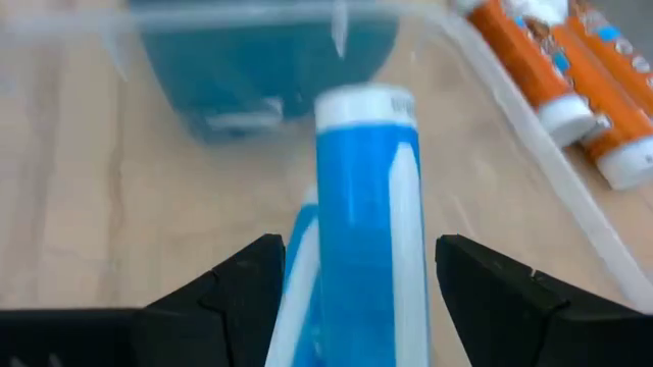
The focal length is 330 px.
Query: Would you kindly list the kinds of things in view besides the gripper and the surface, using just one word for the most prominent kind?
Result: Tubes
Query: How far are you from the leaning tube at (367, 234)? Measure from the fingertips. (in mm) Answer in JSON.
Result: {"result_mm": 4}
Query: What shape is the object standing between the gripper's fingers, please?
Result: It is shaped like a cylinder.
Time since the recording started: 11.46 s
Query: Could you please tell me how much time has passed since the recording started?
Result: 11.46 seconds
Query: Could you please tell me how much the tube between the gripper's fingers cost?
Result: I'm sorry, but the photo can't tell me its price.
